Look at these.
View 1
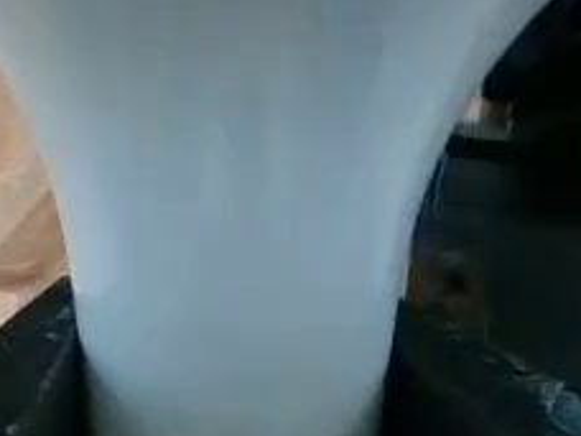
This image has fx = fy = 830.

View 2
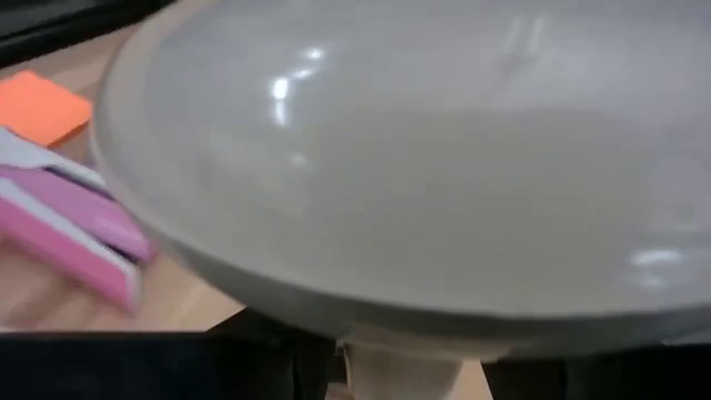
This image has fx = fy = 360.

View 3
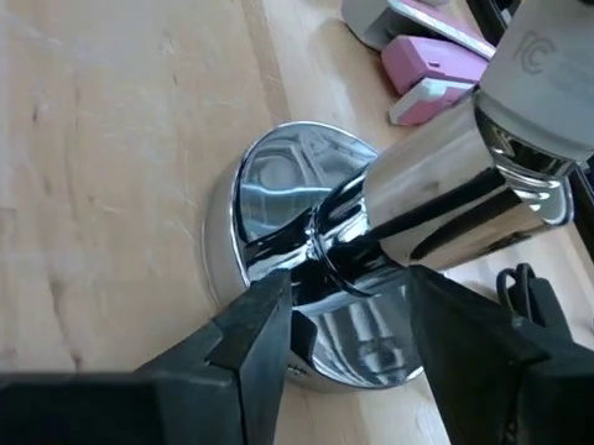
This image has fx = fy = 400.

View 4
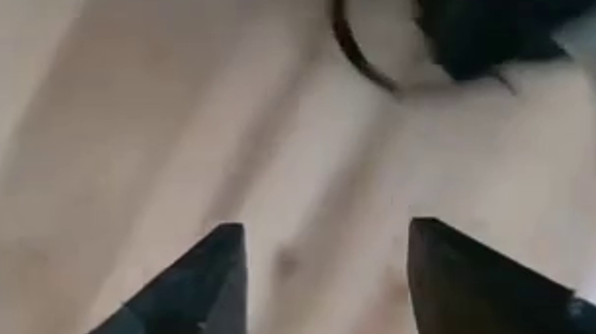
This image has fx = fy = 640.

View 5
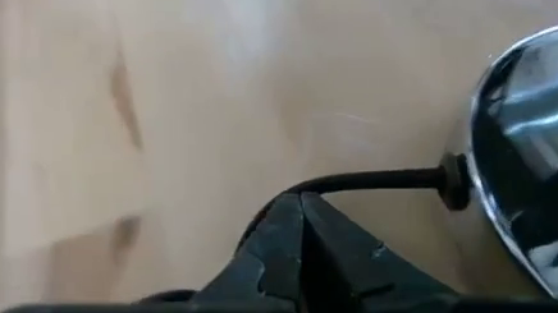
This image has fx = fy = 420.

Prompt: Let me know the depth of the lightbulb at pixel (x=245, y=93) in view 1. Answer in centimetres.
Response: Roughly 6.2 centimeters

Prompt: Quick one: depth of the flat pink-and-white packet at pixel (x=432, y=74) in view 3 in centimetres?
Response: Roughly 21.0 centimeters

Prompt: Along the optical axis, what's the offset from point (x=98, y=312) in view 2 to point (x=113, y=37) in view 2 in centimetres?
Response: Roughly 15.4 centimeters

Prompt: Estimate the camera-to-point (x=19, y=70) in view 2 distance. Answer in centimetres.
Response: Roughly 31.8 centimeters

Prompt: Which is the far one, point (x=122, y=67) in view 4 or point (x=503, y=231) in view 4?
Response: Point (x=503, y=231) in view 4

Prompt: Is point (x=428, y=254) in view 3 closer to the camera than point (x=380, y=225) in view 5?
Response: Yes

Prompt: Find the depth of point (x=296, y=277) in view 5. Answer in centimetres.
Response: Roughly 6.4 centimeters

